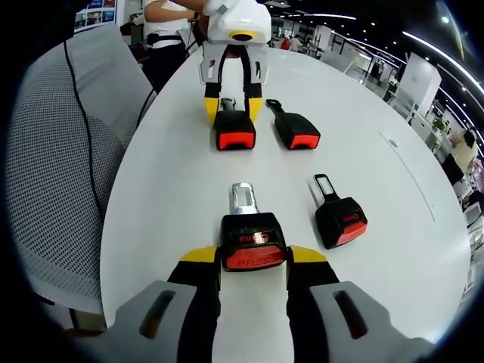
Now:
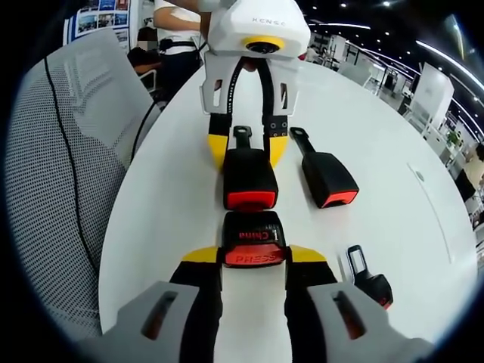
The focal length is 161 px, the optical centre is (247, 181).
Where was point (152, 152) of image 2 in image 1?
[155, 121]
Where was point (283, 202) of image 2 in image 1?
[261, 148]
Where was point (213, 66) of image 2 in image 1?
[209, 50]
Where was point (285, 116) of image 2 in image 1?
[259, 84]
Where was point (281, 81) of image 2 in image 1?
[256, 60]
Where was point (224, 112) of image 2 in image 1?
[216, 81]
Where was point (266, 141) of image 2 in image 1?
[246, 102]
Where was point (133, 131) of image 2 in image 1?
[135, 109]
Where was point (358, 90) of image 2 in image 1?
[338, 75]
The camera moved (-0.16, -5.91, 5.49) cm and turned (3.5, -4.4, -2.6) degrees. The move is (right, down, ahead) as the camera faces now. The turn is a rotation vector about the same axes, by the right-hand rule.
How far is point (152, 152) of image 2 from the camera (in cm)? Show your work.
In image 1: (155, 121)
Lens distortion: too large to triangulate
Depth ≈ 21.3 cm
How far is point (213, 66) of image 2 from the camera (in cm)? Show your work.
In image 1: (209, 50)
Lens distortion: too large to triangulate
Depth ≈ 12.2 cm
